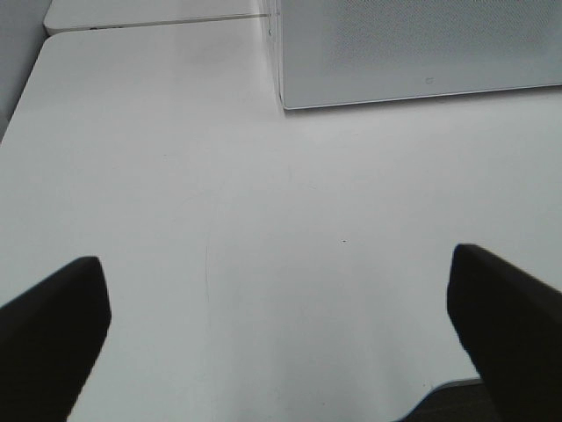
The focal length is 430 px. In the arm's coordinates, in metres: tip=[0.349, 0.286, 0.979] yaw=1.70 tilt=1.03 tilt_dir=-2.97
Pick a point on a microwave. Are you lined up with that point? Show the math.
Microwave: at (412, 49)
Where the gripper would land if lowered straight down: below the picture
Error right in the picture ≈ 0.141 m
Error up in the picture ≈ 0.378 m
Picture right, in the arm's axes = (cos(yaw), sin(yaw)) = (cos(1.70), sin(1.70)) = (-0.129, 0.992)
Picture up, in the arm's axes = (-sin(yaw), cos(yaw)) = (-0.992, -0.129)
Move = error right × picture right + error up × picture up = 0.141 × (-0.129, 0.992) + 0.378 × (-0.992, -0.129) = (-0.393, 0.091) m
New position = tip + move = (0.349, 0.286) + (-0.393, 0.091) = (-0.044, 0.377) m
Length of the move = √((-0.393)² + 0.091²) = 0.403 m
Lined up (within 0.02 m)? 0.403 ≥ 0.02, so no
